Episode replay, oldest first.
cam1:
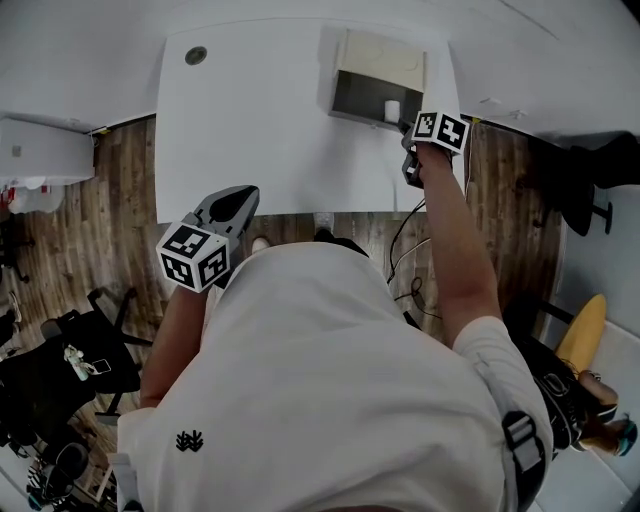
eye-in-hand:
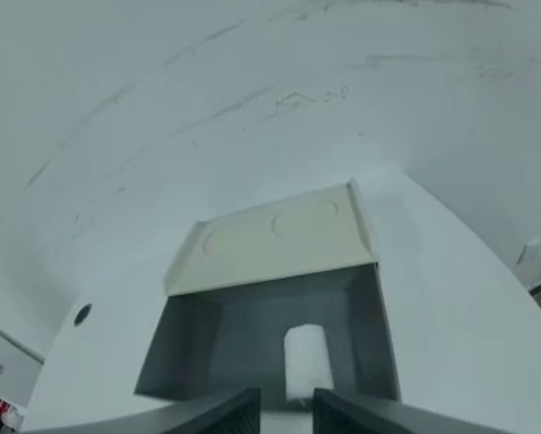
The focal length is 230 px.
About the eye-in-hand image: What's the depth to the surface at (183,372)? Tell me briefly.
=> Estimated at 0.190m.
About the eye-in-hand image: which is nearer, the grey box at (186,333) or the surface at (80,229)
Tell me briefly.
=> The grey box at (186,333).
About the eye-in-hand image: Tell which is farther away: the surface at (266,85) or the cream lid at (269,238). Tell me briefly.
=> The more distant is the surface at (266,85).
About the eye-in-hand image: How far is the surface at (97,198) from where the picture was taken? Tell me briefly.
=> Close to 0.389m.
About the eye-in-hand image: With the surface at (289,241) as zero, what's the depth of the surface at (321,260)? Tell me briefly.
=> Depth difference is -0.038m.
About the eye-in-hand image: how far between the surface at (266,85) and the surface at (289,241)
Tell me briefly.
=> Roughly 0.231m in a straight line.
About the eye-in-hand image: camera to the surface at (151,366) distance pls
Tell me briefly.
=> Somewhere near 0.176m.
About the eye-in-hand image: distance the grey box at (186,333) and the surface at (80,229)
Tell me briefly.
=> 0.384m or so.
